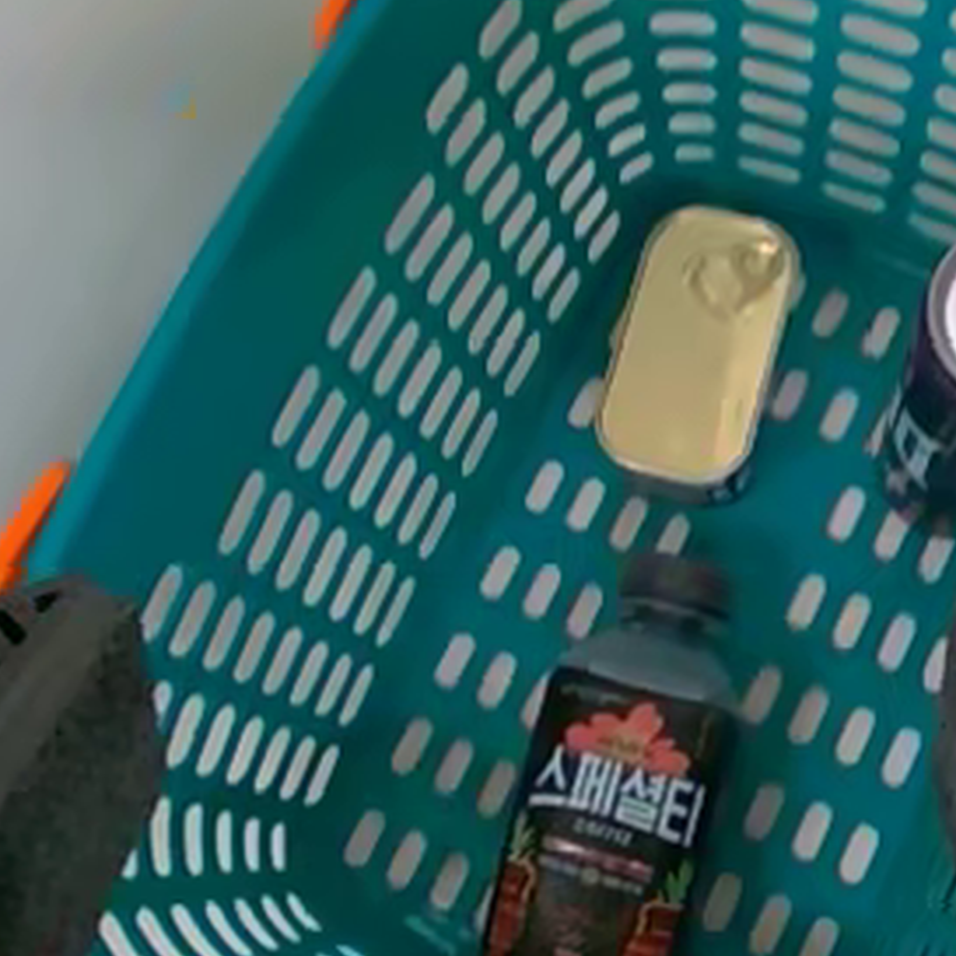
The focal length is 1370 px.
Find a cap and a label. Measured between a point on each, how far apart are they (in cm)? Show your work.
Cap: at (663, 579), depth ~ 45.8 cm
Label: at (625, 758), depth ~ 42.9 cm
Gap across the image ~ 5.6 cm
Depth gap = 45.8 - 42.9 = 2.9 cm
Total distance = sqrt(gap across the image**2 + depth gap**2) = sqrt(5.6**2 + 2.9**2) = 6.3 cm
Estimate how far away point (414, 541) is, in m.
0.483
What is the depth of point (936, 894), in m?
0.396
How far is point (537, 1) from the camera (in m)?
0.425
